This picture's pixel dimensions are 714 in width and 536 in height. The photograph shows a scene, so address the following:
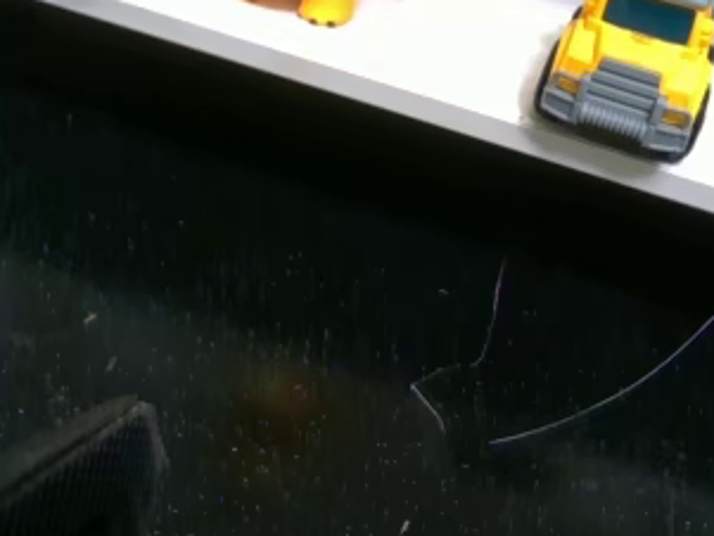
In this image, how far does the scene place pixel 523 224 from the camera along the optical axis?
1.311ft

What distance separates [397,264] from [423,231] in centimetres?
3.1

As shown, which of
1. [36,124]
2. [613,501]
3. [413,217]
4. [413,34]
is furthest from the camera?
[36,124]

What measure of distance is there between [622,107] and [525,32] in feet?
0.424

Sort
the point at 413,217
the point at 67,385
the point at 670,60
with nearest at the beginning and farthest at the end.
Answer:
the point at 670,60, the point at 67,385, the point at 413,217

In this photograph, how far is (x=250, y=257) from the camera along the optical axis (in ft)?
1.181

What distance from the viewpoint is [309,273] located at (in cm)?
35.5

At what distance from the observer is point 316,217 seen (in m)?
0.389

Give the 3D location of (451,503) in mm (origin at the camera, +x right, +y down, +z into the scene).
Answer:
(34, 81, 268)

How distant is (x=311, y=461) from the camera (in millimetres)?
279

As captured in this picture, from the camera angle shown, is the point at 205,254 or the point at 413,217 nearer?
the point at 205,254

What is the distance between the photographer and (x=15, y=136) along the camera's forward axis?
0.416 meters

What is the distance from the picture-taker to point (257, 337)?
1.055 ft

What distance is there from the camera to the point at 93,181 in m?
0.392

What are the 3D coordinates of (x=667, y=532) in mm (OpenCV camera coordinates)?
(110, 94, 264)

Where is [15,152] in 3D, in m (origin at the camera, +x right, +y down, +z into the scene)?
(-0.165, -0.057, 0.404)

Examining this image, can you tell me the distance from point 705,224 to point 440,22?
191 millimetres

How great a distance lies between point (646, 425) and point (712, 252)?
140 mm

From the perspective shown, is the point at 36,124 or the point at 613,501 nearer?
the point at 613,501

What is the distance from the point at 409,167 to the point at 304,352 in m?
0.152

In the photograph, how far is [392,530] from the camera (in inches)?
10.22

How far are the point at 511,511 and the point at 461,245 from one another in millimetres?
148

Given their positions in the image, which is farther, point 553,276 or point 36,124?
point 36,124
